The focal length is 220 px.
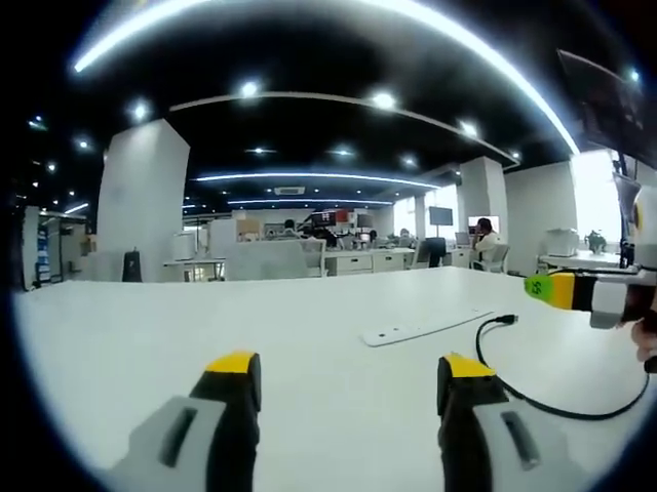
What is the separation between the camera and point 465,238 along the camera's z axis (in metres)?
3.358

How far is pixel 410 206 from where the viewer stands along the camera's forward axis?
6114 millimetres

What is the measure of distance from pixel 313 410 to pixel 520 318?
415 mm

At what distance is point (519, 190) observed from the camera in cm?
389.0

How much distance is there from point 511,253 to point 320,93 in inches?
211.01

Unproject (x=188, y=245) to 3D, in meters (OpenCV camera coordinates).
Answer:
(-1.684, -0.090, 1.903)

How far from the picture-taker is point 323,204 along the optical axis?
562.1 cm

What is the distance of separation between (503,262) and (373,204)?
3938 millimetres

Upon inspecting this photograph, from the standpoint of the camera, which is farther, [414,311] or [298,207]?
[298,207]

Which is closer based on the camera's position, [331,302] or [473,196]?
[331,302]

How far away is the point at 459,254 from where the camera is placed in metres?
2.826

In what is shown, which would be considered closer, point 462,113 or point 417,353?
point 417,353

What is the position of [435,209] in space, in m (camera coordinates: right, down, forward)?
(1.782, -0.861, 3.902)

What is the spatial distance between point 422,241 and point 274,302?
216.3cm

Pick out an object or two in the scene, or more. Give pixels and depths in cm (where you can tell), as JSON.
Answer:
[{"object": "long white power strip", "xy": [426, 328], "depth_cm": 34.4}, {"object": "black data cable", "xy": [534, 407]}, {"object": "white desk", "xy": [154, 337]}]

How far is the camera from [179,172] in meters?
2.292

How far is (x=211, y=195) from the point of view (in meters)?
4.858

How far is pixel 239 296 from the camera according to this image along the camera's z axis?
23.05 inches
